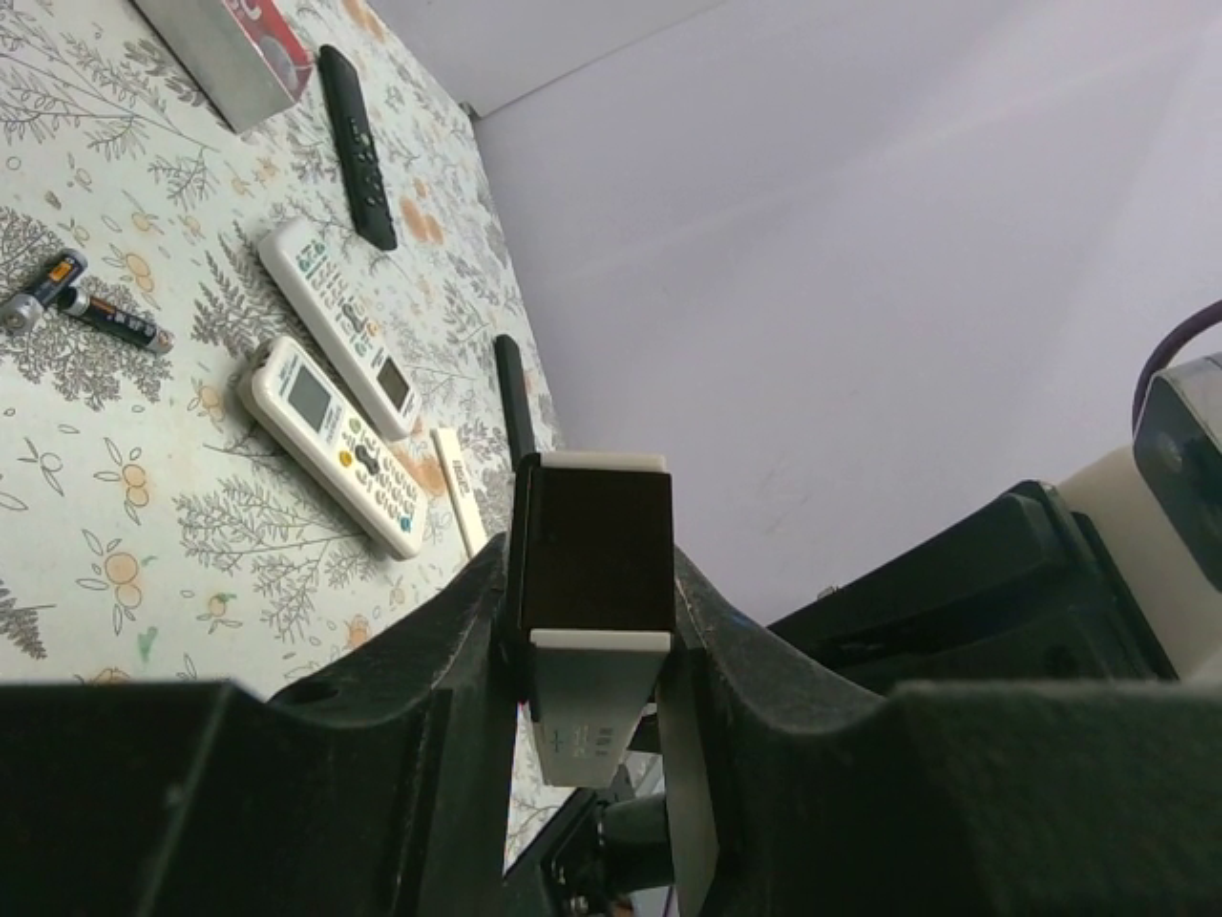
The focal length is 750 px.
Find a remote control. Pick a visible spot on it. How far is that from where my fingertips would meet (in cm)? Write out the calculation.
Where the fingertips would meet: pixel (589, 556), depth ≈ 14.9 cm
Remote control: pixel (291, 396), depth ≈ 34.2 cm
Ahead = object depth - fingertip depth = 34.2 - 14.9 = 19.3 cm
Right of the fingertips ≈ -13.9 cm
Down from the fingertips ≈ -5.0 cm
Straight-line distance = √(ahead² + right² + down²) = √(19.3² + (-13.9)² + (-5.0)²) = 24.3 cm
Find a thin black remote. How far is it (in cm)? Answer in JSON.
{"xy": [340, 85], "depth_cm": 53.6}
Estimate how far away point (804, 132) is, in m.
0.826
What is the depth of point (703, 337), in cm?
84.3
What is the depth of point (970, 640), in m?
0.200
